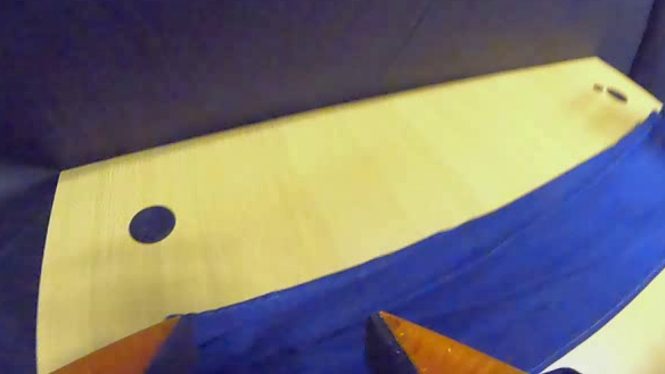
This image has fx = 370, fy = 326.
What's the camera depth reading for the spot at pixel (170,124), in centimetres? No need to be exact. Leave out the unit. 38
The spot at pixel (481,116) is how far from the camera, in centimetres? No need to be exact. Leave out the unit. 48
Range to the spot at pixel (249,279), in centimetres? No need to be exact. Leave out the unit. 31
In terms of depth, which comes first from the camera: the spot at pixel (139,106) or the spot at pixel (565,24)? spot at pixel (139,106)
